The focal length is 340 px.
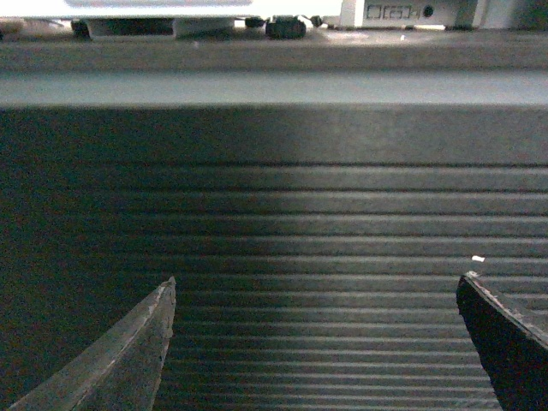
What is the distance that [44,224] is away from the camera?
1.006 feet

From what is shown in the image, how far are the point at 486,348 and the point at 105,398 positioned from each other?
0.087 m

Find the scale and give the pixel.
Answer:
(215,20)

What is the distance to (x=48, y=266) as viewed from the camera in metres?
0.330

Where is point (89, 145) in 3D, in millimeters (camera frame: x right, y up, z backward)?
(-151, 53, -270)

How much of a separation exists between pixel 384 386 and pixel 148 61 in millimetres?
426

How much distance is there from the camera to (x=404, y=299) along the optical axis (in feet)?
1.118

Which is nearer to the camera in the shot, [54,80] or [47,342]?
[54,80]

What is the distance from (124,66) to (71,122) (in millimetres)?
62

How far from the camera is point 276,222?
302mm

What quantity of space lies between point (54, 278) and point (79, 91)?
0.190 meters

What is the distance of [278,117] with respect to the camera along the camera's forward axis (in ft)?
0.853

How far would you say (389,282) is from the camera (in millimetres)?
333

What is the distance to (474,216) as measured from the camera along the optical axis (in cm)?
28.9

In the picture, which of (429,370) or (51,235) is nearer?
(51,235)

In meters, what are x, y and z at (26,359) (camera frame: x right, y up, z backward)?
(-0.287, -0.167, -0.387)

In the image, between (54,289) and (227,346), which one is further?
(227,346)

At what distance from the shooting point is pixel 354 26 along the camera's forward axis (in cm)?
31.7
